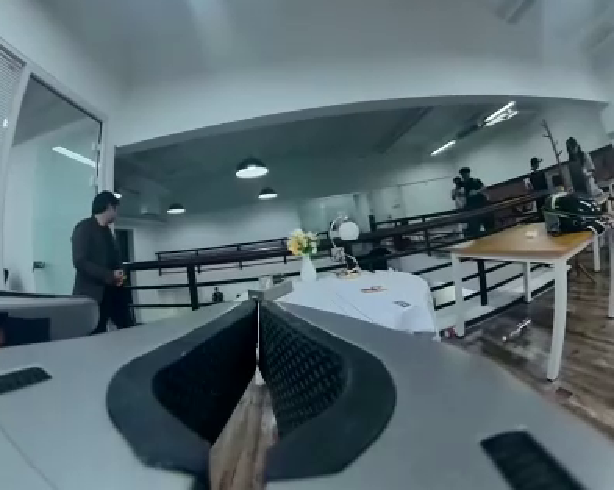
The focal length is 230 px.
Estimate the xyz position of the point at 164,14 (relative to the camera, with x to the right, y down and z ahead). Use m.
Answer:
(-1.420, -2.373, 1.430)

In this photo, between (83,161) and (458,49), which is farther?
(458,49)

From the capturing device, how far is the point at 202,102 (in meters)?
1.77

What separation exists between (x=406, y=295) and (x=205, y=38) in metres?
2.92

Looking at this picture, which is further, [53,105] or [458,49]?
[458,49]

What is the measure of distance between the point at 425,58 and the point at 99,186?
345.2cm

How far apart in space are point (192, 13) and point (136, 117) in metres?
1.34

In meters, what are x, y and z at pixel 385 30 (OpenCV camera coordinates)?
(0.973, -2.228, 1.900)

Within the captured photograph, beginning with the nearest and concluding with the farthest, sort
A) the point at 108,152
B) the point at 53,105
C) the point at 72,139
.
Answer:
the point at 53,105 → the point at 72,139 → the point at 108,152

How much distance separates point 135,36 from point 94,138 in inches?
55.37

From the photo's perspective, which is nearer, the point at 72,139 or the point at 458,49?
the point at 72,139

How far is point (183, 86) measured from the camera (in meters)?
1.75

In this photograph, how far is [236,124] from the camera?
1842mm

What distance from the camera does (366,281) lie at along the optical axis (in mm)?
1385

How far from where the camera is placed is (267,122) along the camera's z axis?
1.92 meters

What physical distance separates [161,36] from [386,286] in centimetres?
323.0

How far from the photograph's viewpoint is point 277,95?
181.7 centimetres

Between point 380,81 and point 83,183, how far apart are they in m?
2.89

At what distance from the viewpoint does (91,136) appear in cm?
142.1

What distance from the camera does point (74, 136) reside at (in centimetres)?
127.1

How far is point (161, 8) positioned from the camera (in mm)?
1354

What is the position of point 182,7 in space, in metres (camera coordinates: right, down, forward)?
(-1.215, -2.431, 1.430)

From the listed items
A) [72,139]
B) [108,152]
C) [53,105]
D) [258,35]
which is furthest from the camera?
[258,35]
